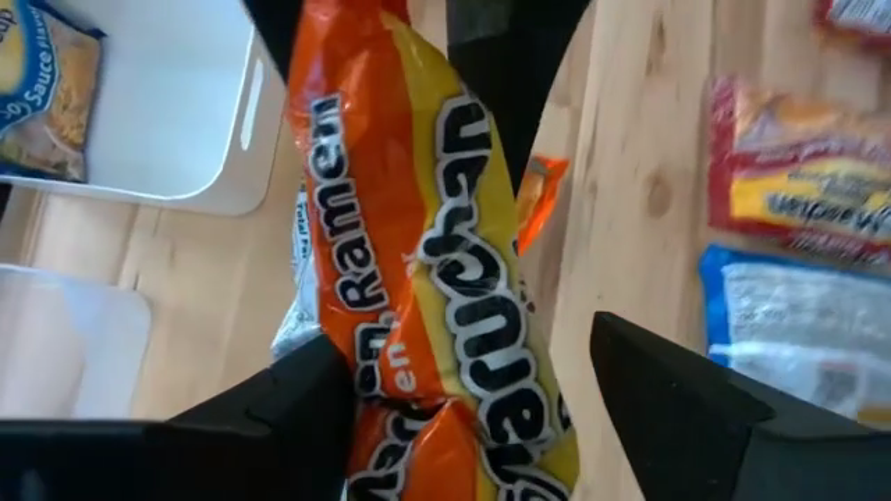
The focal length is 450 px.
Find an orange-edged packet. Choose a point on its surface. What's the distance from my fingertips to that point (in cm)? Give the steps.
Where the fingertips would meet: pixel (490, 333), depth ~ 11.0 cm
Orange-edged packet: pixel (465, 436), depth ~ 7.3 cm
Forward = object depth - fingertip depth = 7.3 - 11.0 = -3.7 cm
Right of the fingertips ~ -0.7 cm
Down from the fingertips ~ 1.0 cm
Total distance = sqrt(forward**2 + right**2 + down**2) = sqrt((-3.7)**2 + (-0.7)**2 + 1.0**2) = 3.9 cm
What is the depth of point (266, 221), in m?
0.328
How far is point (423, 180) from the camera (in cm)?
7.7
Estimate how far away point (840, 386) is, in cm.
28.1
